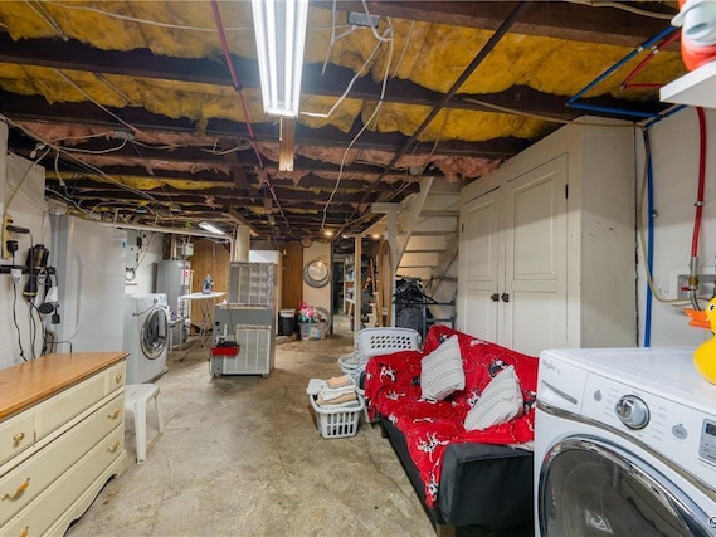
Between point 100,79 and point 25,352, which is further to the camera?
point 25,352

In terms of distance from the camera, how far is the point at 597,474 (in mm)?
946

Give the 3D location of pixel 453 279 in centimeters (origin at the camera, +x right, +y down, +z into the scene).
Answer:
(120, 14, 399)

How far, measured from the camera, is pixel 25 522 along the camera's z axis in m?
1.26

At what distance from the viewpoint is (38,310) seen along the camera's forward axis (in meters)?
2.19

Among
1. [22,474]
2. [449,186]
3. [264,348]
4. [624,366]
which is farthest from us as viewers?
[264,348]

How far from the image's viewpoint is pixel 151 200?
3625 mm

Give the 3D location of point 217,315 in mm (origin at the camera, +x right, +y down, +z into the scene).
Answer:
(-1853, 608, 4022)

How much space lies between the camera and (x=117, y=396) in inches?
78.0

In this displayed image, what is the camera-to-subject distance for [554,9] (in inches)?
43.4

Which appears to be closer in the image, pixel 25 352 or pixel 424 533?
pixel 424 533

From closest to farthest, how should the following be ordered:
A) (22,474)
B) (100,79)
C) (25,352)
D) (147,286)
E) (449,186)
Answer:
1. (22,474)
2. (100,79)
3. (25,352)
4. (449,186)
5. (147,286)

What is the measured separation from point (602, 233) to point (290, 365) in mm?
4183

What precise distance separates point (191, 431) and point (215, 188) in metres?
2.37

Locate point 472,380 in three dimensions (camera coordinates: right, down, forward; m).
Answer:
(0.80, 0.79, 2.22)

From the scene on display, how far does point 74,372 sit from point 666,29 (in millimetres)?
2989

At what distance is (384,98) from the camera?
1560mm

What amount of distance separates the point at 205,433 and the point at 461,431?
2048 millimetres

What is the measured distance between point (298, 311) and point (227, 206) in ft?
11.1

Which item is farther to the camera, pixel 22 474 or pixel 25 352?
pixel 25 352

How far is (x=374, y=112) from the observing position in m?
1.74

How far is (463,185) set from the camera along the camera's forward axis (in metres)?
3.14

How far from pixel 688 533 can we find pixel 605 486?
0.73 ft
